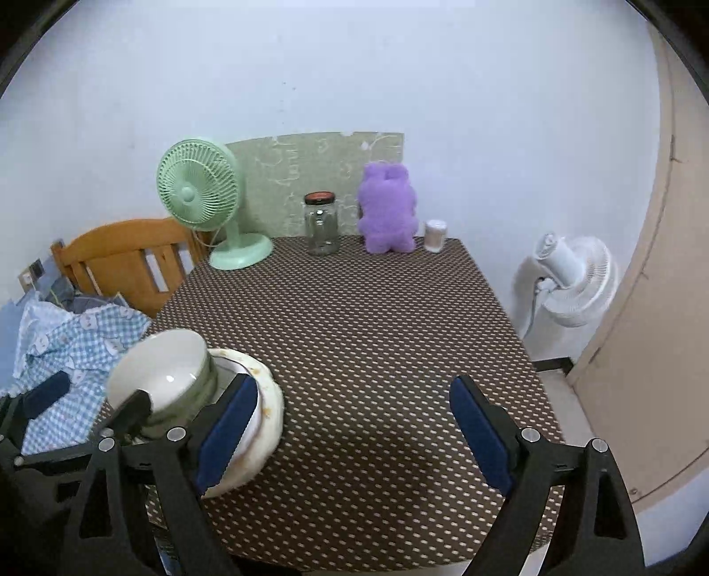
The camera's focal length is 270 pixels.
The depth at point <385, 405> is 0.319 meters.
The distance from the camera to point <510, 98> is 0.455 meters.
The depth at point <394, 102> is 0.501 meters.
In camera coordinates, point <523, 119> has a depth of 0.484 meters.
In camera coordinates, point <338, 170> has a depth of 0.614 meters.
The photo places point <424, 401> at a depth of 0.321 meters.
